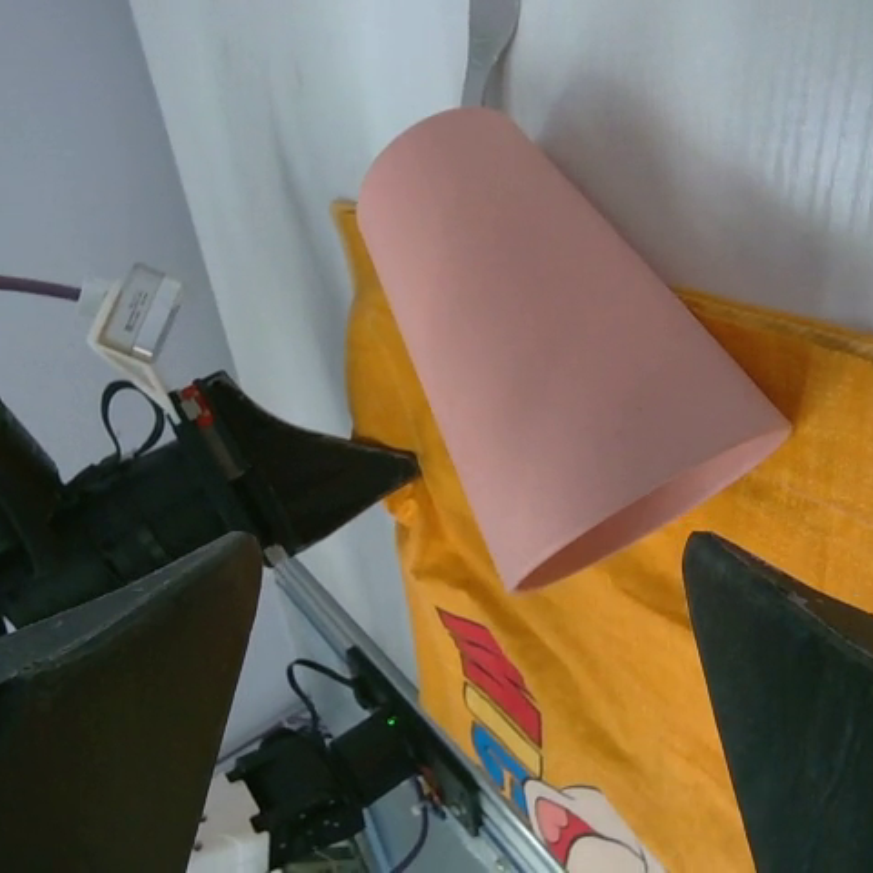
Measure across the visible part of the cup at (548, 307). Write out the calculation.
Actual size ≈ 14.0 cm
Edges: (449, 109), (658, 525)
Size in the image = √((658 - 449)² + (525 - 109)²) = 466 px
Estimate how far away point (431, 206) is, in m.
0.20
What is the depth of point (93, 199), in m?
0.59
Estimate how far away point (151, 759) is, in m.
0.10
